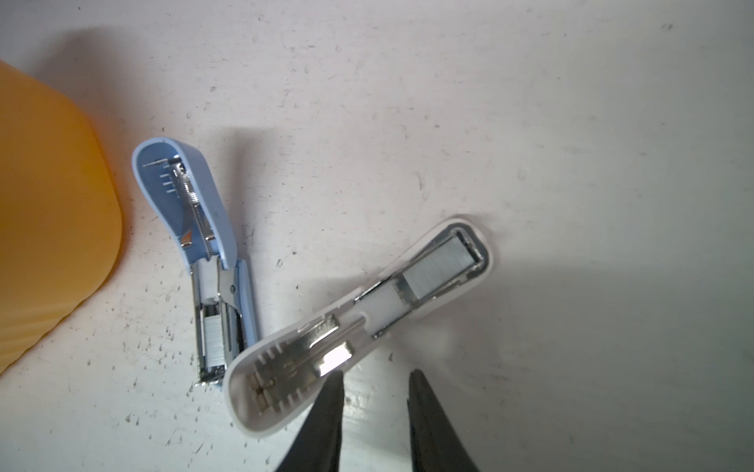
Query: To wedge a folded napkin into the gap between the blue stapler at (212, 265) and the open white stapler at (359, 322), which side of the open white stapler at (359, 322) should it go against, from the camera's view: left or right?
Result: left
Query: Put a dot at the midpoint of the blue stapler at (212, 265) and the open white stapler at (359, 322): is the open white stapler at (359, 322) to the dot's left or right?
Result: right
